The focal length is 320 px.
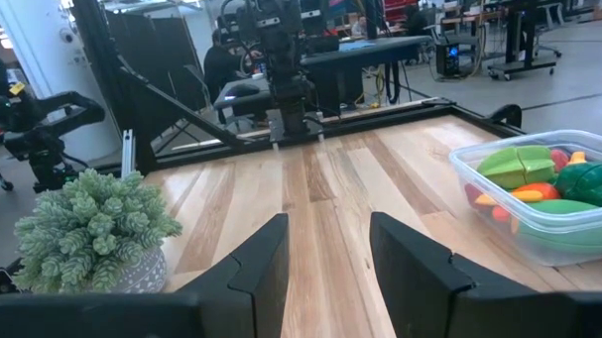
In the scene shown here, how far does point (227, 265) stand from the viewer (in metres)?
0.069

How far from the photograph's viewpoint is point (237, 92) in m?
1.136

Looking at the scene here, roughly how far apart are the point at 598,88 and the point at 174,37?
5060 mm

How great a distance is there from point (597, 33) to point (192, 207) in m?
7.049

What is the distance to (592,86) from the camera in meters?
3.368

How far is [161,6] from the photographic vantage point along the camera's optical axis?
4.402m

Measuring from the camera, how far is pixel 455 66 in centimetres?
500.6

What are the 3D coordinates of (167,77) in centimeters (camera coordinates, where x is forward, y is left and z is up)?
(431.7, 179.9, 122.7)

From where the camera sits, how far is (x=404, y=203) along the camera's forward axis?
0.440 meters

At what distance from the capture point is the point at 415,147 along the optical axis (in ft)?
2.000

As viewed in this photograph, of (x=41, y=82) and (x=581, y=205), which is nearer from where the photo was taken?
(x=581, y=205)

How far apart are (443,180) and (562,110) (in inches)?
133.09

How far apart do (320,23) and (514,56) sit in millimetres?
5100

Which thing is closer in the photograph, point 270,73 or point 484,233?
point 484,233

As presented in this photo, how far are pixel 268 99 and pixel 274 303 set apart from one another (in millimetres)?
1054

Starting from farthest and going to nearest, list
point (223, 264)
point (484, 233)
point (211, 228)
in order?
point (211, 228) → point (484, 233) → point (223, 264)

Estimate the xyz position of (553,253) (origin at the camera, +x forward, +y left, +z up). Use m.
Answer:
(0.282, -0.223, -0.074)

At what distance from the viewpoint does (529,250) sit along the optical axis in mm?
306

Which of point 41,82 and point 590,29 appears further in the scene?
point 590,29

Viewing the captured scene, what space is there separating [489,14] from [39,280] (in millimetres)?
5634

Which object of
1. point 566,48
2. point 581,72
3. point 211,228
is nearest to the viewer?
point 211,228

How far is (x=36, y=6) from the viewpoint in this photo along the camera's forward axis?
11.610 feet

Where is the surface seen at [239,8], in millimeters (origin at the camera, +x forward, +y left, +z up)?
(533, 102, 266)
